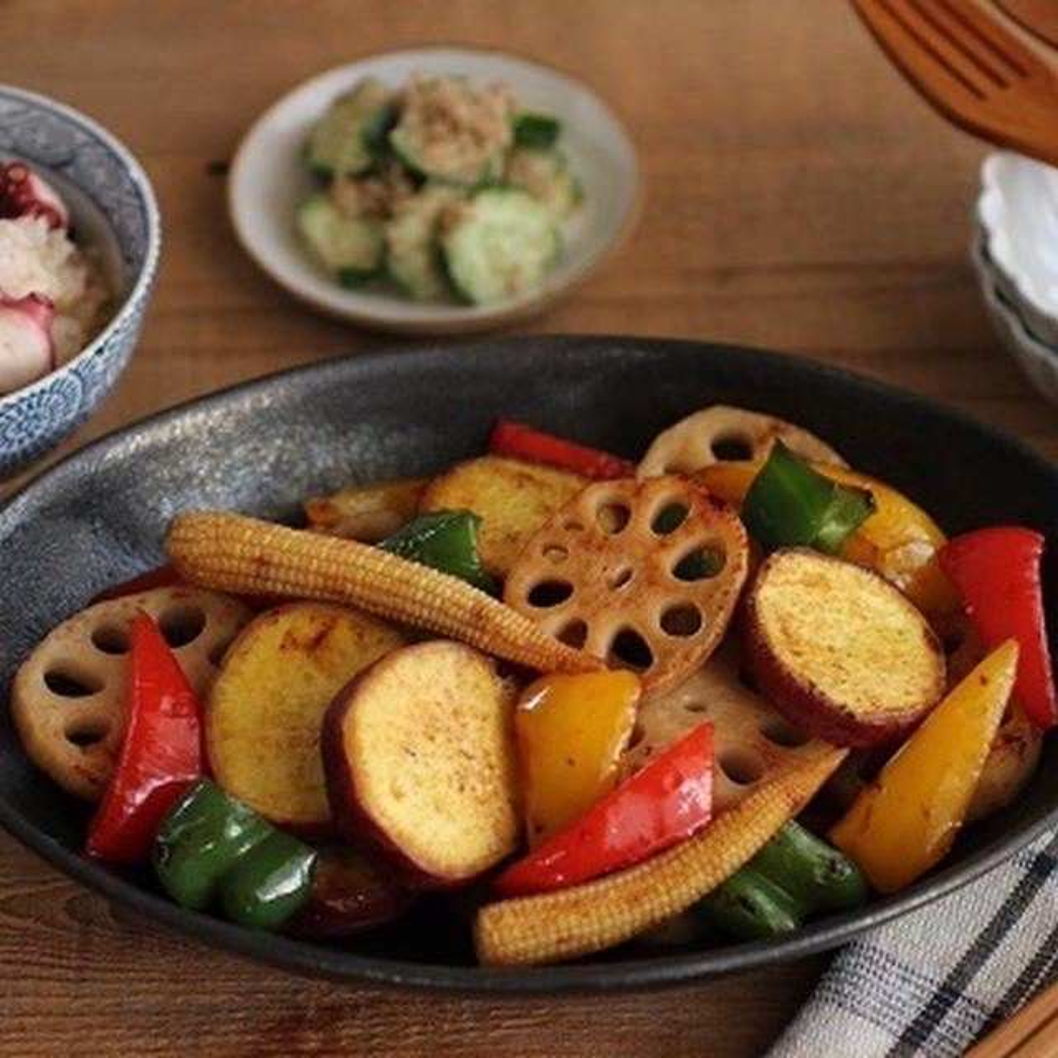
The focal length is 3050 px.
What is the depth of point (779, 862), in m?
0.582
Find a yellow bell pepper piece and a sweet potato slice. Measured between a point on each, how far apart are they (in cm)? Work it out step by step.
Yellow bell pepper piece: pixel (873, 539), depth ≈ 64.3 cm
Sweet potato slice: pixel (425, 762), depth ≈ 58.2 cm
Gap in the image plane ≈ 10.2 cm
Depth gap = 64.3 - 58.2 = 6.1 cm
Distance = sqrt(gap in the image plane^2 + depth gap^2) = sqrt(10.2^2 + 6.1^2) = 11.9 cm
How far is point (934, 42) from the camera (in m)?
0.772
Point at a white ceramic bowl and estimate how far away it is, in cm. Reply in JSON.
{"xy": [291, 181], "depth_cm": 83.4}
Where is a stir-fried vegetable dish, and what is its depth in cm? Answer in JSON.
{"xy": [557, 695], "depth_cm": 59.2}
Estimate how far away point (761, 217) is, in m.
0.824
